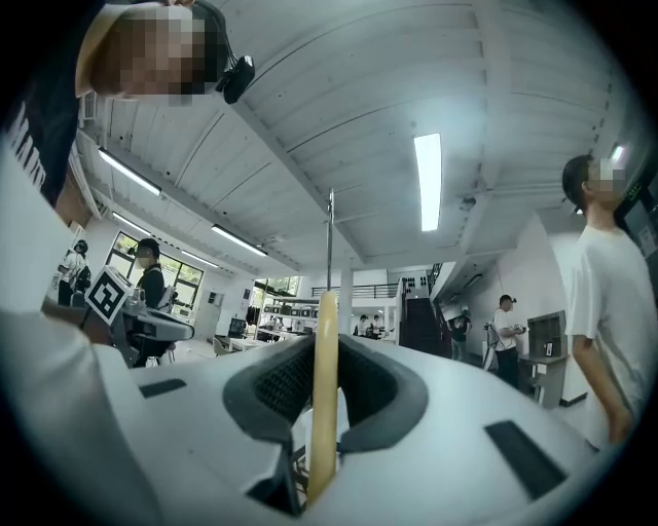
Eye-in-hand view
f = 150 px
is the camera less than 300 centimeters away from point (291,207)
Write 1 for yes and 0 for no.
1
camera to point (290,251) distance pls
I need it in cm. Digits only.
344.8
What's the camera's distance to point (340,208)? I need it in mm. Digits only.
2054
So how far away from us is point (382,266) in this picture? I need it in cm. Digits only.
314.8
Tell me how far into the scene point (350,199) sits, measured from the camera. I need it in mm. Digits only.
1897
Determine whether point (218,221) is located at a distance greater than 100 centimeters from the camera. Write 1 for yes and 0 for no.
1
